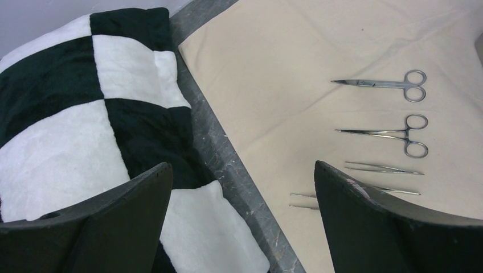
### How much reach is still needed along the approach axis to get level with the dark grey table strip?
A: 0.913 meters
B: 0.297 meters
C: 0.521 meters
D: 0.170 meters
D

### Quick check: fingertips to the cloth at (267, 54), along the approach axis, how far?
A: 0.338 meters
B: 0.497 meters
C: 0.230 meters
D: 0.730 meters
A

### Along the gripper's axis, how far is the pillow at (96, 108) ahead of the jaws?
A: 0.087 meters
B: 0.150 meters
B

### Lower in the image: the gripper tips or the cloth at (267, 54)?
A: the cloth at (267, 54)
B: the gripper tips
B

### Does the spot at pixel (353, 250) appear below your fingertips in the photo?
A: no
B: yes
B

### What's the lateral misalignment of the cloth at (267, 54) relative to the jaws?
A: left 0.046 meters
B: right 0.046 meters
B

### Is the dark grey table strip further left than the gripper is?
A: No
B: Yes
B

